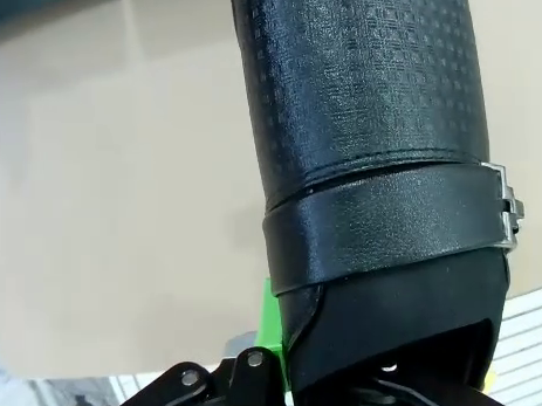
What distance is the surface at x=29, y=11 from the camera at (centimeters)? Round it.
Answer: 30 cm or so.
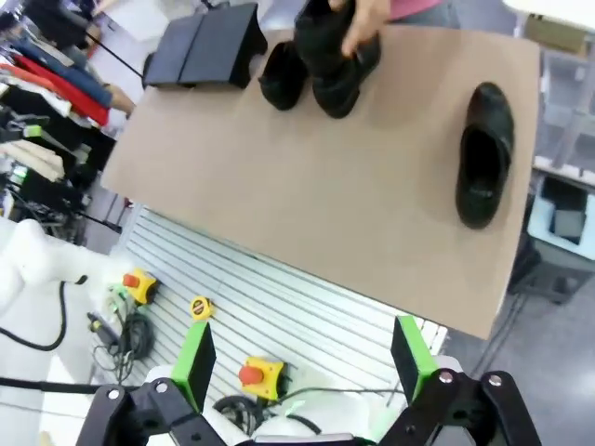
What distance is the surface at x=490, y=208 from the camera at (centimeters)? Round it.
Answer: 42 cm or so.
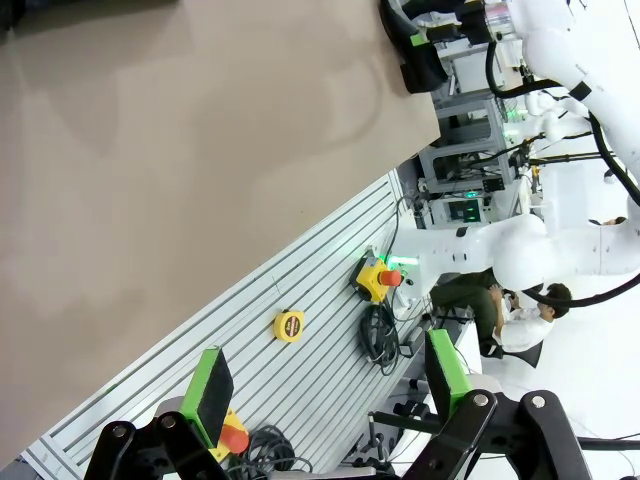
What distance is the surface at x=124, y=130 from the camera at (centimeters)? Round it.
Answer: 33 cm or so.
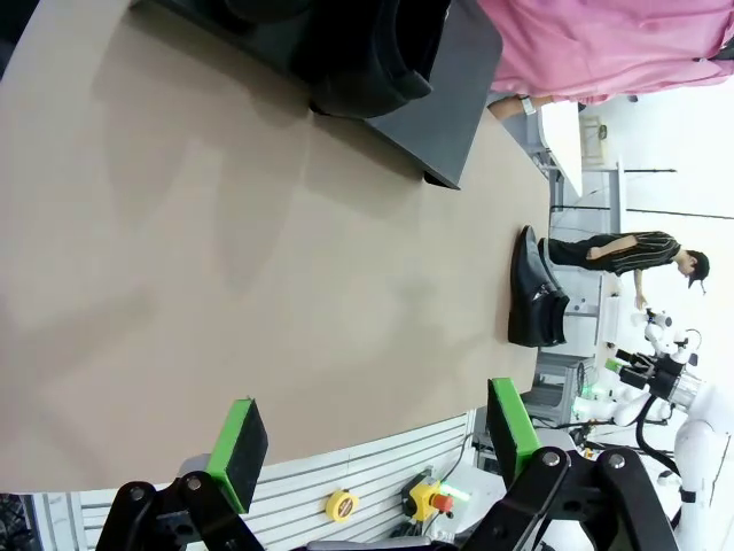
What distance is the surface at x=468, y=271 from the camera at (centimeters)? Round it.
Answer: 72 cm or so.
